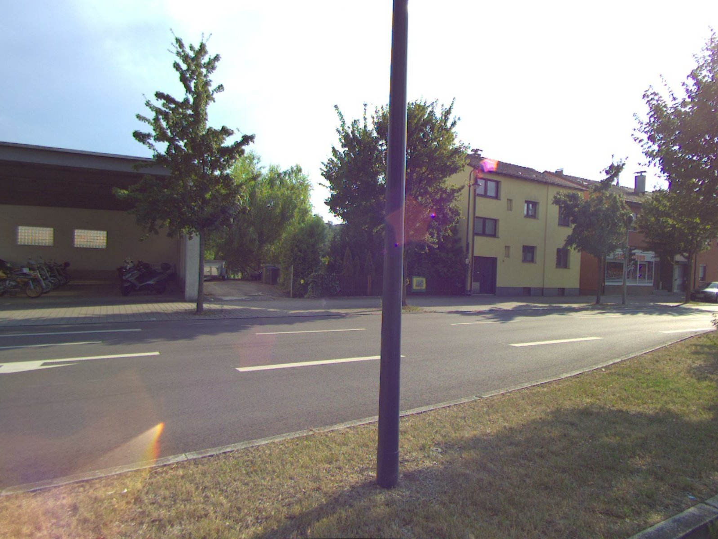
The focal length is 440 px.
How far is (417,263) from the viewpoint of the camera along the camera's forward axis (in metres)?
24.0

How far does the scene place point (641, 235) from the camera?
34.7 meters

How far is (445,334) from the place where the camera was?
10314 millimetres

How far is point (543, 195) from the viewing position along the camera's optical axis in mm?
28935

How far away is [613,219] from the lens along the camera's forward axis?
2454cm

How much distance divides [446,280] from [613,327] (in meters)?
12.9

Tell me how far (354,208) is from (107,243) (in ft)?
80.0

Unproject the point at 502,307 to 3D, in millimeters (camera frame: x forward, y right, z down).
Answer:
(18849, 6112, 1554)

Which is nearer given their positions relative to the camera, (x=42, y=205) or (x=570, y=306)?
(x=570, y=306)

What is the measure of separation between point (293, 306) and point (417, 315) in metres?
4.54

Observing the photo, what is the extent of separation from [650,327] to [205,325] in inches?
475

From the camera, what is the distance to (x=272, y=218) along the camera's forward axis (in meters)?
28.3

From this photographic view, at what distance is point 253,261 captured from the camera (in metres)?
29.6

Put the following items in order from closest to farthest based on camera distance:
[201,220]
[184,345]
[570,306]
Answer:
[184,345] → [201,220] → [570,306]

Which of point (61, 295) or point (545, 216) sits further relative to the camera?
point (545, 216)

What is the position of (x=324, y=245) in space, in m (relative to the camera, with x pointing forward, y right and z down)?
(26.65, -2.11, -1.41)

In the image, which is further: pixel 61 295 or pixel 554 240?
pixel 554 240

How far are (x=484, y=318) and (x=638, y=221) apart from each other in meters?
22.5

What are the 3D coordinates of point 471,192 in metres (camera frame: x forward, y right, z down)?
(25.44, 6.46, -4.27)

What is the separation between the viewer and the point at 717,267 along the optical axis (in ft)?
138

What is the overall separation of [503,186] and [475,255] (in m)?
4.56

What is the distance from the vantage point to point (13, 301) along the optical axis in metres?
14.3

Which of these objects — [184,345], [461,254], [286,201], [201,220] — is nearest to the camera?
[184,345]
